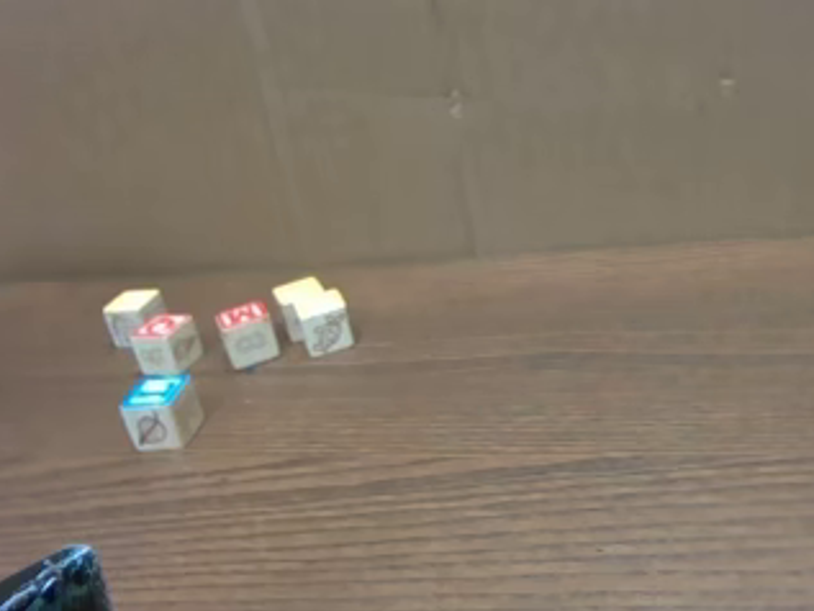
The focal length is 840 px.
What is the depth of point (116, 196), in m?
0.698
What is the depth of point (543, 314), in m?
0.553
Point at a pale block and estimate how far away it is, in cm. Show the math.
Location: (168, 347)
Edges: (136, 358), (195, 334)
Span in the image = sqrt((195 - 136)**2 + (358 - 334)**2) = 64 px
True span ~ 4.0 cm
Distance from the camera = focal length * true span / span in the image = 840 * 4.0 / 64 = 52.5 cm
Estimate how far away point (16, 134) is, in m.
0.689
